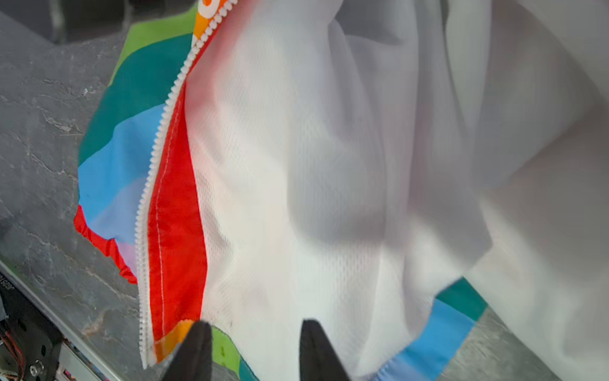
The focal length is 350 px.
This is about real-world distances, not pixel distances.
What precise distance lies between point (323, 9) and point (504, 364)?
0.561 ft

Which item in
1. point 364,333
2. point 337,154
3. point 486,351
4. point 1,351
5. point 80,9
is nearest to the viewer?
point 80,9

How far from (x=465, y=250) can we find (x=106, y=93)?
21.5 centimetres

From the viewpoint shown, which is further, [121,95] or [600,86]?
[121,95]

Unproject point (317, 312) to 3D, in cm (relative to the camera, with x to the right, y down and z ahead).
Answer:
(0.4, 4.4, 14.8)

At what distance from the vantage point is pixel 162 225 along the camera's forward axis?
195 mm

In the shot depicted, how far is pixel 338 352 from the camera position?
0.152 meters

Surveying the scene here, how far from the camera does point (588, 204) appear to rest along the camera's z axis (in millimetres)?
142

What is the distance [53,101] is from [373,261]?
0.281 m

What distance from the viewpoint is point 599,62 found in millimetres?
131

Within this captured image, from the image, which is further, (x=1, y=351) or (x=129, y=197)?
(x=1, y=351)

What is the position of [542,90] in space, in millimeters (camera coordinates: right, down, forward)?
(86, -36, 140)

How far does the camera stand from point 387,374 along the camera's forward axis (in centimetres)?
19.7

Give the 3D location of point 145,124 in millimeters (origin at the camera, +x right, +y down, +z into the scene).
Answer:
(-94, -36, 196)

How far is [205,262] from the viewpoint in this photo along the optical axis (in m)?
0.224

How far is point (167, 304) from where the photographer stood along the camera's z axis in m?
0.220

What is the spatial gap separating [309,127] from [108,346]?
0.276m

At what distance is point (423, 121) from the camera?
0.131m

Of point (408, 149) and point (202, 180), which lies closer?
point (408, 149)

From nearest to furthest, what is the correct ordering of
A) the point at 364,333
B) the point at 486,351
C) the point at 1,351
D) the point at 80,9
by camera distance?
1. the point at 80,9
2. the point at 364,333
3. the point at 486,351
4. the point at 1,351

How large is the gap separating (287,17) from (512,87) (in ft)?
0.291

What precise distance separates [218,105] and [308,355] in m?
0.119

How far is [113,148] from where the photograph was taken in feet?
0.662
